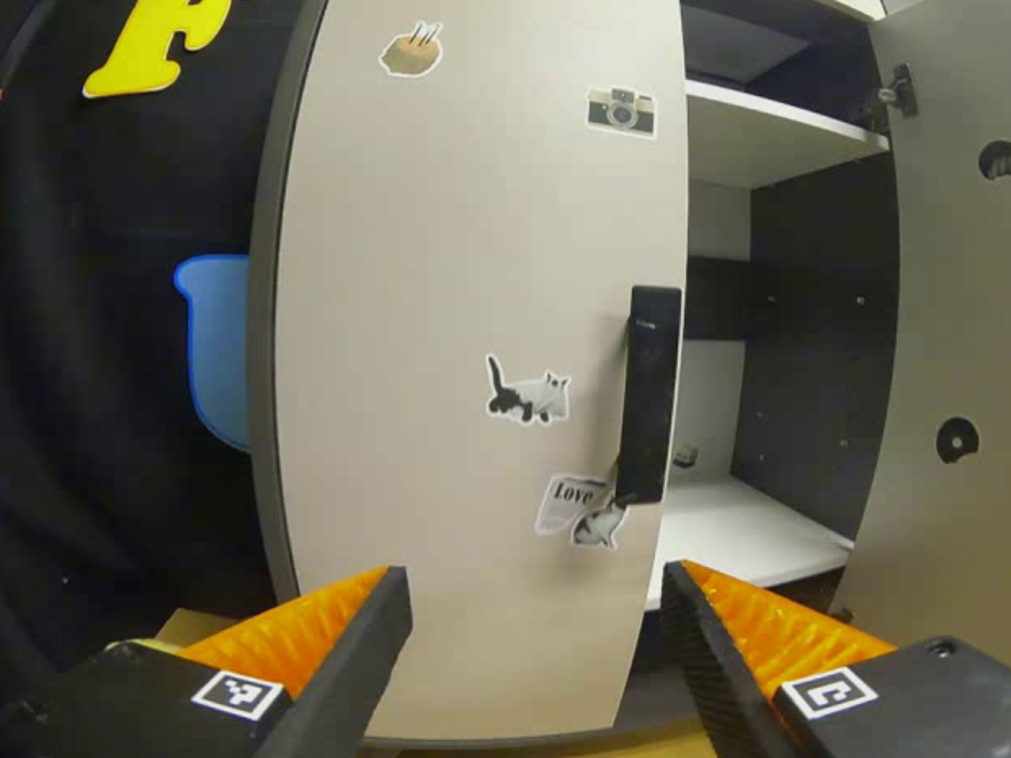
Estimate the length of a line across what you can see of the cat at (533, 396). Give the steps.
True size: about 5.0 cm
Opposite edges: (491, 385), (569, 406)
Size in pixels = sqrt((569 - 491)^2 + (406 - 385)^2) = 81 px
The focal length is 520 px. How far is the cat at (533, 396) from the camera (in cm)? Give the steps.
Distance = focal length * true size / size in pixels = 520 * 5.0 / 81 = 32.1 cm
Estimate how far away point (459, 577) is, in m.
0.313
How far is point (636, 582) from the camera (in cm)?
33.6
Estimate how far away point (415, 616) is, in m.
0.311
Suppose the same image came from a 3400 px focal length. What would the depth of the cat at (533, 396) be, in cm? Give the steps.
Distance = focal length * true size / size in pixels = 3400 * 5.0 / 81 = 209.9 cm
